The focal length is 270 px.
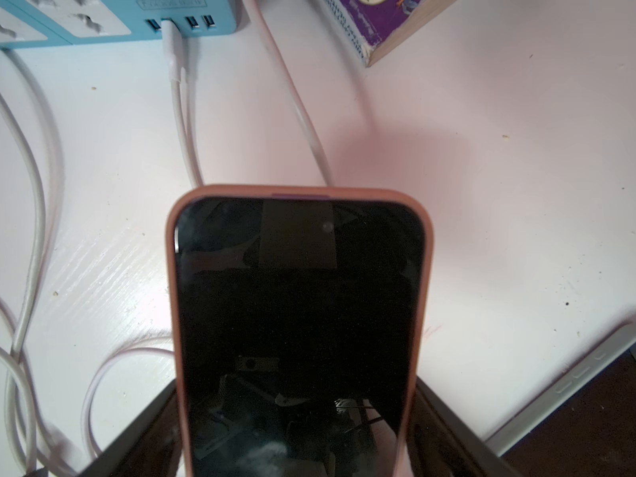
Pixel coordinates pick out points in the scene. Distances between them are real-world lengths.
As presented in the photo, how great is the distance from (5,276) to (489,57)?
330mm

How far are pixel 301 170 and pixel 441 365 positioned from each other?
14.8 cm

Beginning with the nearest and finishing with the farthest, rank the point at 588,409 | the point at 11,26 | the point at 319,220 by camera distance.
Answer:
the point at 319,220 < the point at 11,26 < the point at 588,409

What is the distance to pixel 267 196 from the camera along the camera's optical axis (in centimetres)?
7.2

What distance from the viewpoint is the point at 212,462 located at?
0.087 metres

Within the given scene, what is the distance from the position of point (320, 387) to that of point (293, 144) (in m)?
0.127

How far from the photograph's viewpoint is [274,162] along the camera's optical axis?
165 mm

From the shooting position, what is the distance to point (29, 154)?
5.92 inches

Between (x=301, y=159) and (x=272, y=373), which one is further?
(x=301, y=159)

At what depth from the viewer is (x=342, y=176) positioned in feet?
0.554

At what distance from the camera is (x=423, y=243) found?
8.0 centimetres

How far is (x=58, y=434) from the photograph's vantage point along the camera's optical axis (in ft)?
0.533

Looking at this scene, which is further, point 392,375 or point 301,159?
point 301,159

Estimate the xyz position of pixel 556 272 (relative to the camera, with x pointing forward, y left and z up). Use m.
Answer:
(0.184, -0.150, -0.020)

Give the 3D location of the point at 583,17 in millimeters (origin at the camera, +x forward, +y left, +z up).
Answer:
(176, -160, 126)

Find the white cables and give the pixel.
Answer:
[39, 215]

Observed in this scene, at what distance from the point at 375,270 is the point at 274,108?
12.5cm

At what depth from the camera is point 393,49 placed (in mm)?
167

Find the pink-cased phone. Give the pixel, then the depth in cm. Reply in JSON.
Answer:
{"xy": [297, 330], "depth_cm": 8.3}
